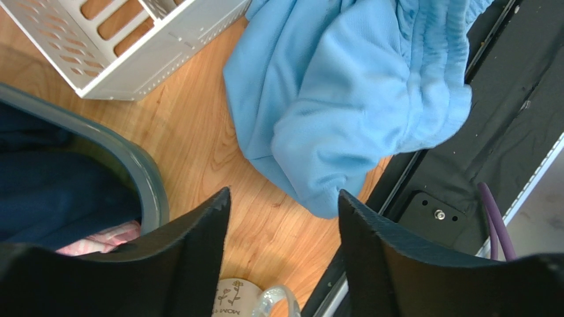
[request] To lose sight of the basket located at [106, 76] as quickly as possible by panning, which way should the camera go, left or right?
(a) right
(b) left
[reply] (a)
[request] The basket located at [106, 76] lands on which side, left or right, if the image is flipped top-to-bottom?
(a) right
(b) left
[reply] (b)
